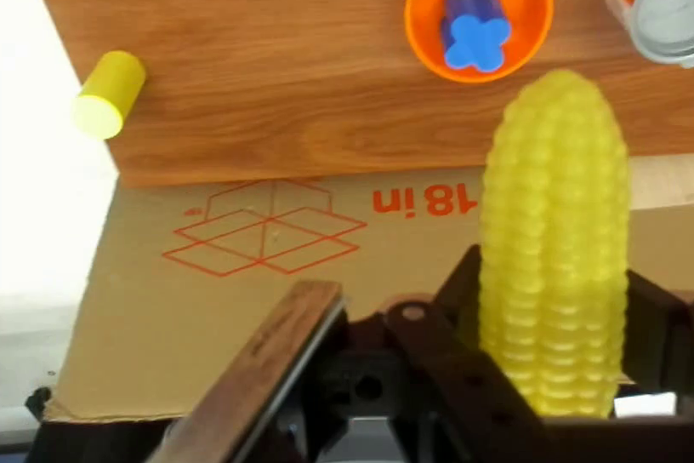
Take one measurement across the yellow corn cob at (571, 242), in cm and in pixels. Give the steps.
True size ≈ 3.2 cm
Endpoints: (481, 240), (626, 244)
Size in pixels = √((626 - 481)² + (244 - 240)²) = 145 px
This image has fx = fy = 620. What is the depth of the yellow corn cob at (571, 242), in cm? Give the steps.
Depth = focal length · true size / size in pixels = 620 · 3.2 / 145 = 13.7 cm
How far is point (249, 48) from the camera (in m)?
0.405
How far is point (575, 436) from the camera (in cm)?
9.2
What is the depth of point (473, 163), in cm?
47.2
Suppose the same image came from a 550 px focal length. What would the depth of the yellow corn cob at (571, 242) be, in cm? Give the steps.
Depth = focal length · true size / size in pixels = 550 · 3.2 / 145 = 12.1 cm
